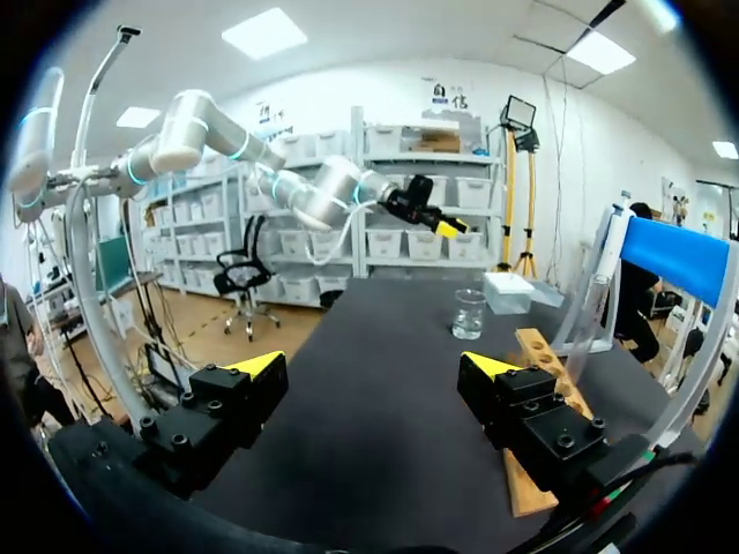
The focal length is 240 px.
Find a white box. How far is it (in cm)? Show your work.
Location: (424, 245)
Edge pixels: (409, 245), (441, 245)
Apparent size = 441 - 409 = 32 px
Actual size ~ 25.0 cm
Distance = focal length * actual size / apparent size = 240 * 25.0 / 32 = 187.5 cm
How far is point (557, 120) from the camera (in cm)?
170.9
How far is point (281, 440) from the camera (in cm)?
22.4
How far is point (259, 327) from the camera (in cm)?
193.4
